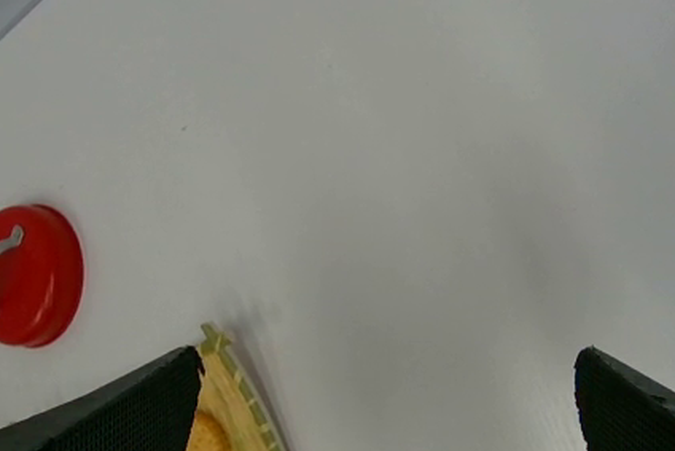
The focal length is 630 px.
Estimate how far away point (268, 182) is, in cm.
39.1
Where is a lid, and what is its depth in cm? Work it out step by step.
Location: (26, 274)
Opposite edges: (25, 204), (25, 346)
Span in the image = 346 − 204 = 142 px
Actual span ≈ 10.5 cm
Depth = focal length × actual span / span in the image = 630 × 10.5 / 142 = 46.6 cm
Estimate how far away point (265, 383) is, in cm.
38.5
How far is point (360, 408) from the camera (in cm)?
35.7
